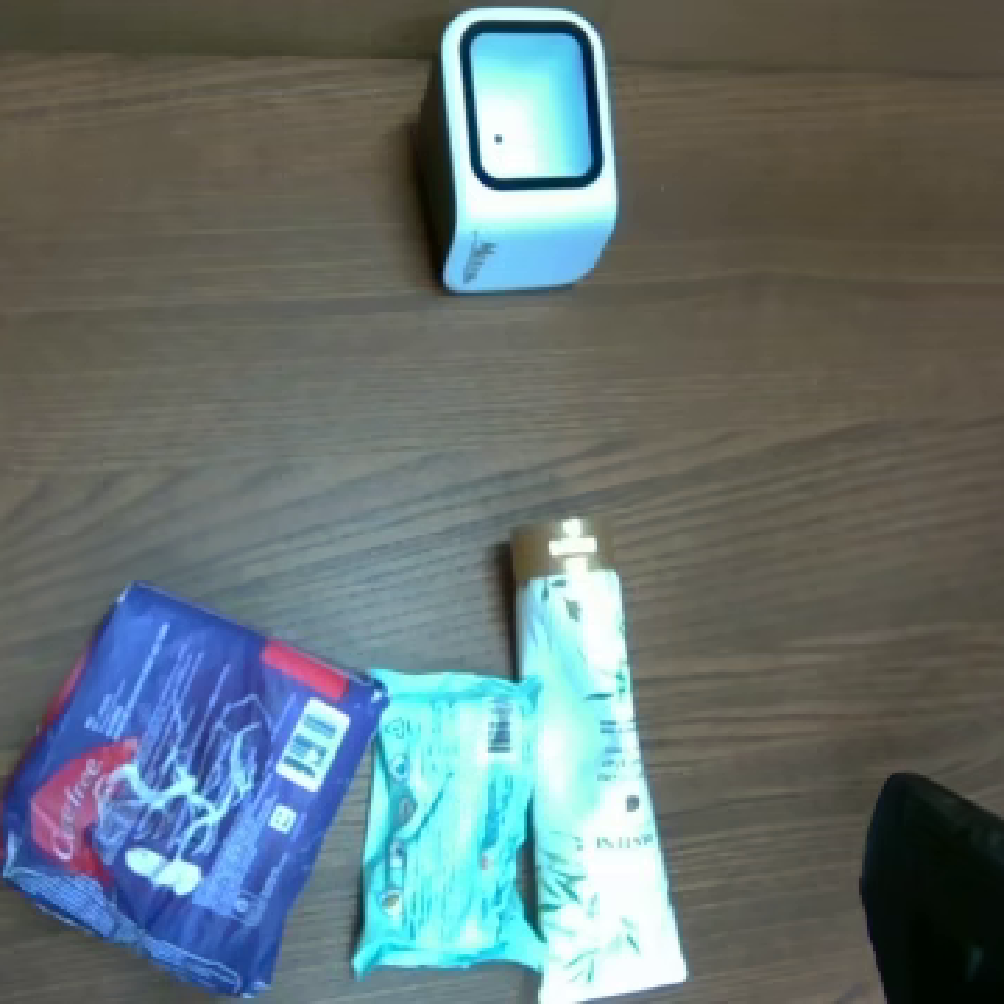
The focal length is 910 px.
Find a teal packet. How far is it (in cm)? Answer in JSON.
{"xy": [461, 715], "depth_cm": 40.8}
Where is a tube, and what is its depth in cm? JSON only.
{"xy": [598, 849], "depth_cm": 39.1}
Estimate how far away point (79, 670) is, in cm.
36.0
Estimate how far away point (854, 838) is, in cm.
8.8
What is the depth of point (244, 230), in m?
0.493
